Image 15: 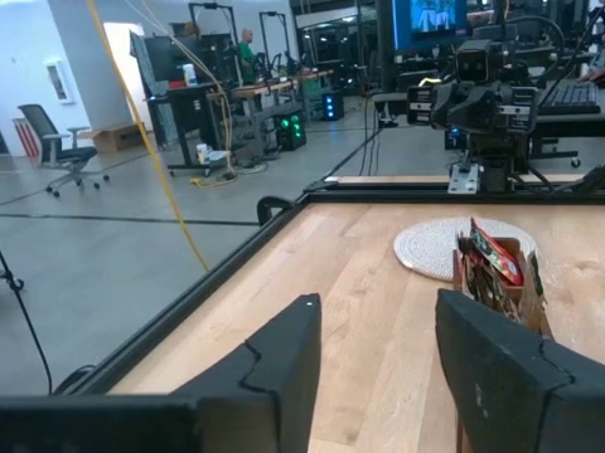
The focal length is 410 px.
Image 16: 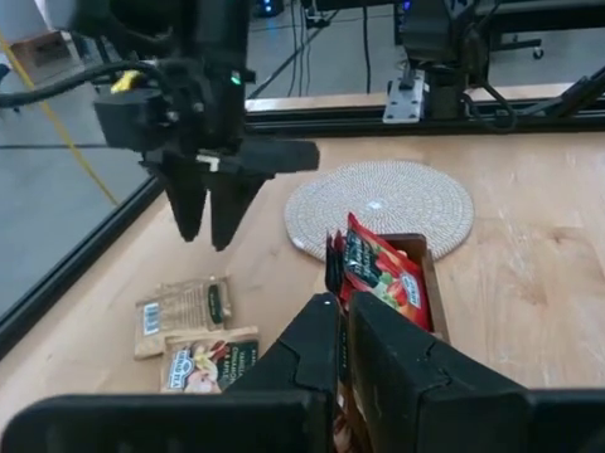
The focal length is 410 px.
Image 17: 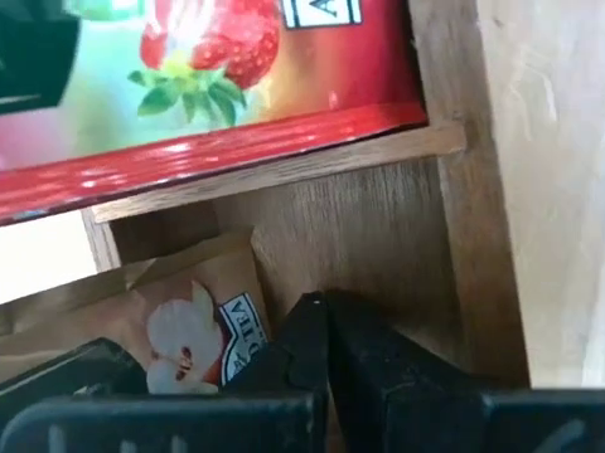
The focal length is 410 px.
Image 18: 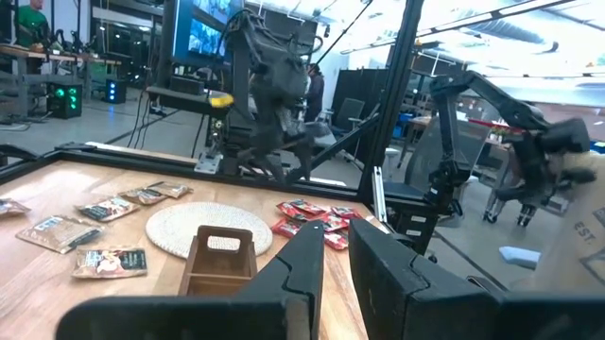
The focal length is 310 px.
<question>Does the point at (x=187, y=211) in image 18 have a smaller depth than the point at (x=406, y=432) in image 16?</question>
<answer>No.</answer>
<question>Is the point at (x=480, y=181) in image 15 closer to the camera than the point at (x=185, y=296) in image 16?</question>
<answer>No.</answer>
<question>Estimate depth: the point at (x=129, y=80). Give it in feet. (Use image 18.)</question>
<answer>15.0 ft.</answer>
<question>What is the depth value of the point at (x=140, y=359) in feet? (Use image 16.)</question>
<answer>1.1 ft.</answer>
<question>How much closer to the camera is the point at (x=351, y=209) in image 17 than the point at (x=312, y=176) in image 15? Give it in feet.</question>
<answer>12.9 ft.</answer>
